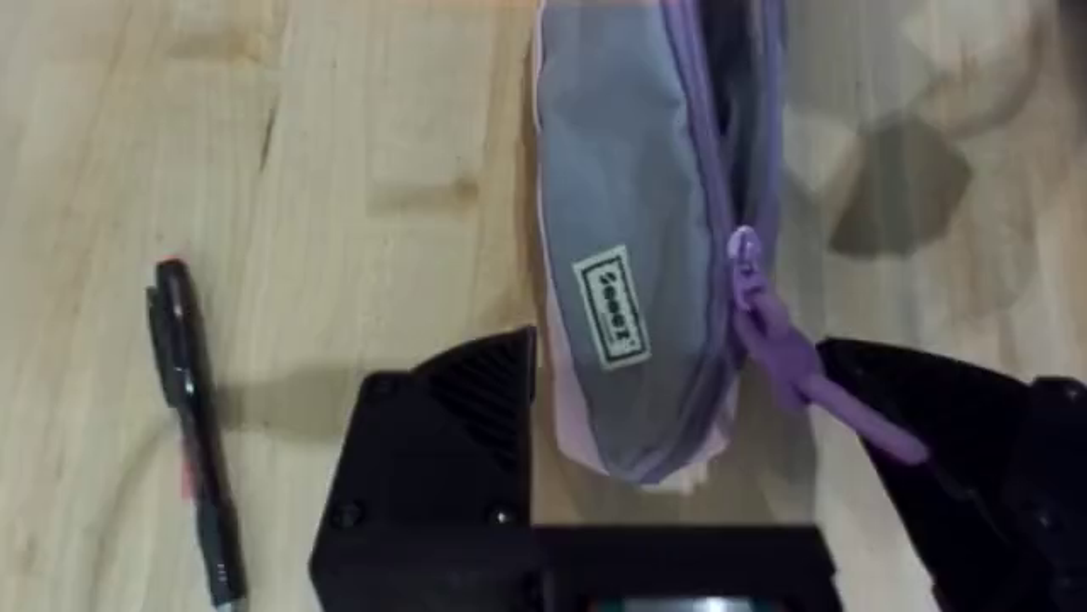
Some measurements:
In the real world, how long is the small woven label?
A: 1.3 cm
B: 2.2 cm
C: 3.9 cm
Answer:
C
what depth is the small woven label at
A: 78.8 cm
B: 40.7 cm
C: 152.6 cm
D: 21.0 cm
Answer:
D
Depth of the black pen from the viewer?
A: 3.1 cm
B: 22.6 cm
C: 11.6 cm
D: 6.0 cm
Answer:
B
